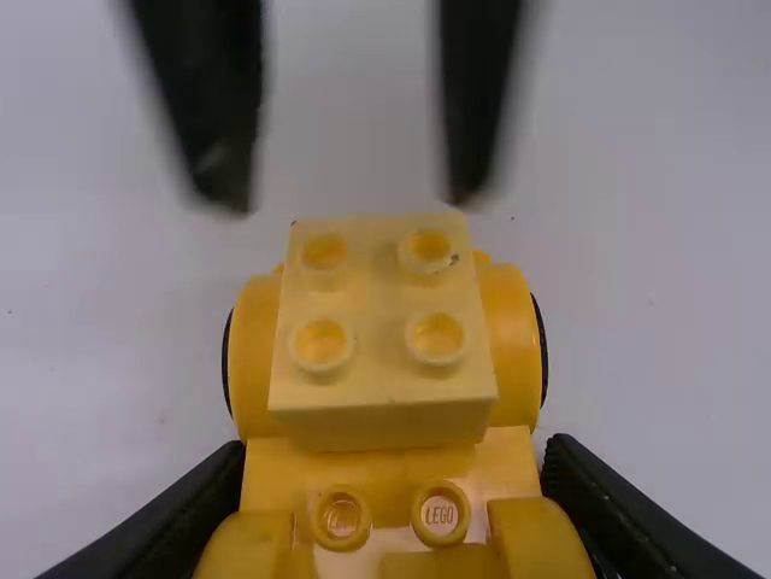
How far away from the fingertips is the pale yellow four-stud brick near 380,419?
3.1 centimeters
